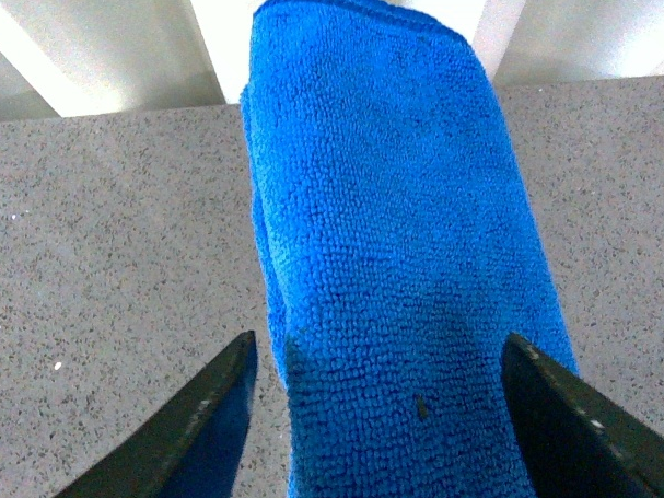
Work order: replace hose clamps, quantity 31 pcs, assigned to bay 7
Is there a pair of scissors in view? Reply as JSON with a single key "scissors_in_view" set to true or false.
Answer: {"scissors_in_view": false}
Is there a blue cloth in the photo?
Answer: Yes, there is.
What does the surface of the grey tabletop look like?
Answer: It is grey with many small dark and light speckles.
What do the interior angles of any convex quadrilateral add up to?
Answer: They add up to 360 degrees.
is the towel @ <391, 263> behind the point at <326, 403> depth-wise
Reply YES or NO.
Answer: YES
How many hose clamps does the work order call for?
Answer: 31 pcs
